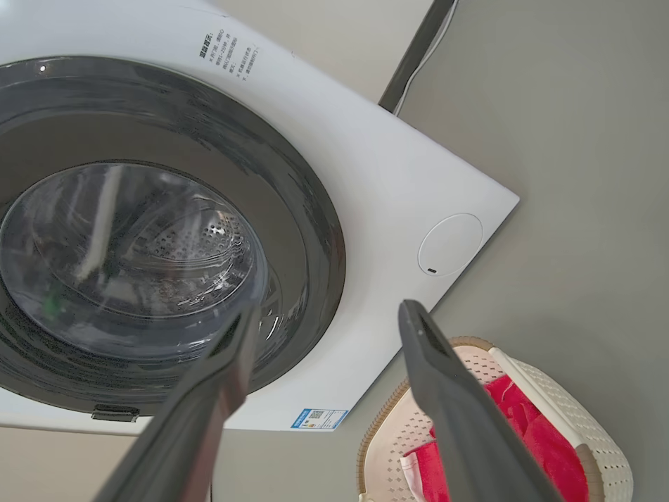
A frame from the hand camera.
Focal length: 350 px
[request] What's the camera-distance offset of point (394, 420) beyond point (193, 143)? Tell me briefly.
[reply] 4.1 inches.
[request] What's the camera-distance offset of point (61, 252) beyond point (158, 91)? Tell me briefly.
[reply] 2.5 inches.
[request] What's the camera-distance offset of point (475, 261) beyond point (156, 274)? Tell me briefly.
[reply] 3.6 inches.
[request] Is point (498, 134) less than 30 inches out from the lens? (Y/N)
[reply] Y
